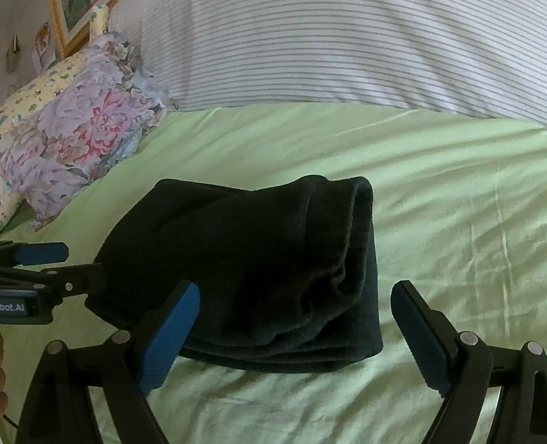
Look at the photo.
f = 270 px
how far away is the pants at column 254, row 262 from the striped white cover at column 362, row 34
The distance is about 13.0 inches.

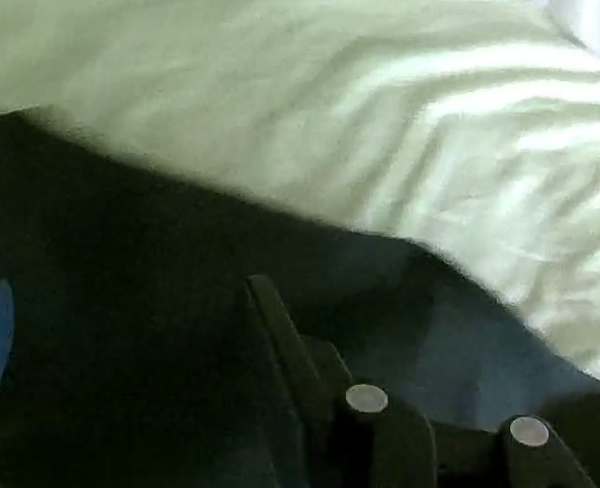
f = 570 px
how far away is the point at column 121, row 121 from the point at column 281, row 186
The distance is about 3.7 inches.

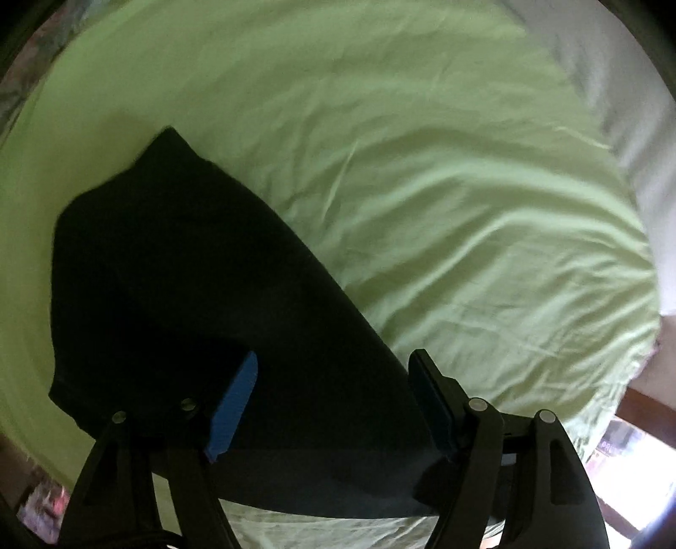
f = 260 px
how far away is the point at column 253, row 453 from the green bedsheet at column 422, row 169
The distance is about 7.6 inches.

